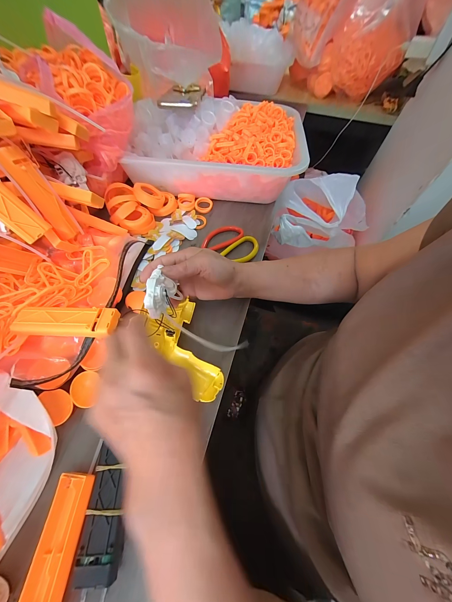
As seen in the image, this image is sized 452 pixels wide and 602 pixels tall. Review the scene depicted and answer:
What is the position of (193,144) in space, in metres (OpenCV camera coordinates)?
(-0.069, -0.322, 0.447)

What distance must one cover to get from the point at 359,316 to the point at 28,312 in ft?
1.17

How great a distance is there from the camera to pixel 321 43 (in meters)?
0.70

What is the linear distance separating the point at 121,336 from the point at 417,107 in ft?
3.01

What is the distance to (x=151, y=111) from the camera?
1.410 feet

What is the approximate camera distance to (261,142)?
432 mm

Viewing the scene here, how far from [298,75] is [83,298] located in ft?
3.48

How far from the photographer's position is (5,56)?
34.1 centimetres

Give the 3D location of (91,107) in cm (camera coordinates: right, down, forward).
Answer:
(-20.3, -29.2, 32.3)

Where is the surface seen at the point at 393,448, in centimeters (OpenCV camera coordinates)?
(10.9, 9.6, 14.8)

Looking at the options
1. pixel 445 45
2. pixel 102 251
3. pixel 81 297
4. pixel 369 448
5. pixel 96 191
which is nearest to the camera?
pixel 369 448

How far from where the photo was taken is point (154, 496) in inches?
5.27

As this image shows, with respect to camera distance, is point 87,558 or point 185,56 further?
point 185,56

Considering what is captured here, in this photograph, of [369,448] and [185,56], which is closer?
[369,448]

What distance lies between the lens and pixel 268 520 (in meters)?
0.29

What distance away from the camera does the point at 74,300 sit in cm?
28.3

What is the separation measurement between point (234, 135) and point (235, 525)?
0.64 metres

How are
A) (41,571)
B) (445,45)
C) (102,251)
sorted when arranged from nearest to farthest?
(41,571)
(102,251)
(445,45)

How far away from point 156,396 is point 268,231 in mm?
372

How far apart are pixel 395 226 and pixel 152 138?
574mm

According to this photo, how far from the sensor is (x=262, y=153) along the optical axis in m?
0.42

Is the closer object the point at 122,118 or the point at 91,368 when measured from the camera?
the point at 91,368

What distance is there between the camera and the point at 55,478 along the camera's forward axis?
0.22 m
